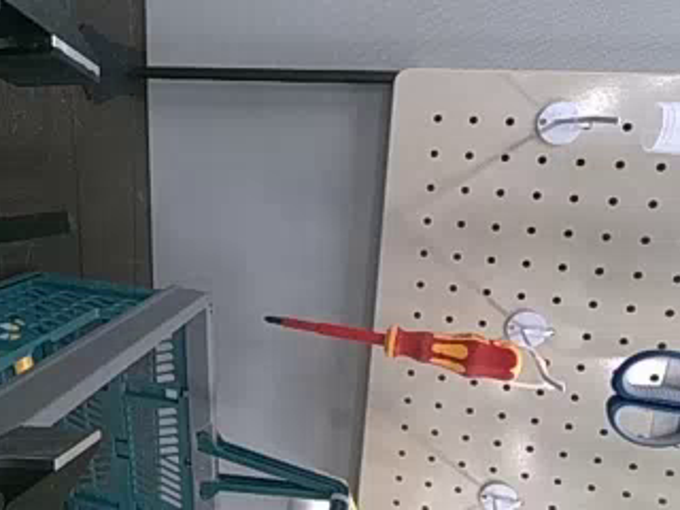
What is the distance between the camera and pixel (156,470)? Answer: Approximately 0.376 m
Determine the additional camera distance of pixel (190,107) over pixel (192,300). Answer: Approximately 0.157 m
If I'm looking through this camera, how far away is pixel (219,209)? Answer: Approximately 0.482 m
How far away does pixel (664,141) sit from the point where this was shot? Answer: Approximately 0.274 m
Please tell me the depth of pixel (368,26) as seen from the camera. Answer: Approximately 0.418 m
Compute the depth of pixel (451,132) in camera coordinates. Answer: Approximately 0.390 m
